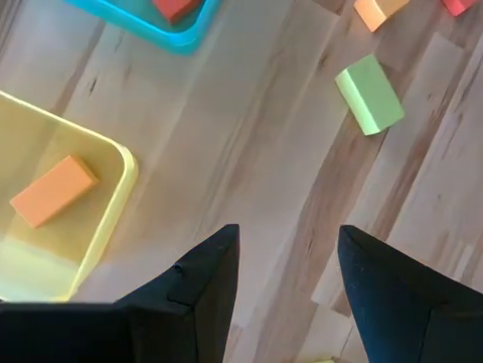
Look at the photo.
How far away does the orange block @ (68,180) sit from the point where this was shot? 26cm
by how far is the teal bin @ (136,18) above or below the gripper axis in the wrist cam image 9cm up
what's the side-to-side gap from the fingers to the yellow plastic bin @ (24,263) 21cm to the left
